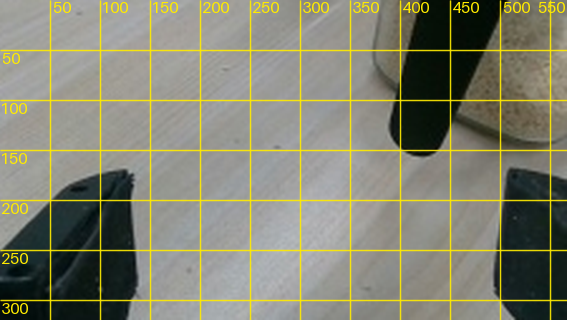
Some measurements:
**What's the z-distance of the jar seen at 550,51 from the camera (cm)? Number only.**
15.3

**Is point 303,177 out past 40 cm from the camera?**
no

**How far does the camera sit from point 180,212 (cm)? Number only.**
16.2

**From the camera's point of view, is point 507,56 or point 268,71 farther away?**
point 268,71

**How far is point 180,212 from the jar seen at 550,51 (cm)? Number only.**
11.5

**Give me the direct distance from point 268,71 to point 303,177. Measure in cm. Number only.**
4.9

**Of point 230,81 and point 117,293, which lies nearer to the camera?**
point 117,293

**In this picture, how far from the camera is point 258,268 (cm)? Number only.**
15.2

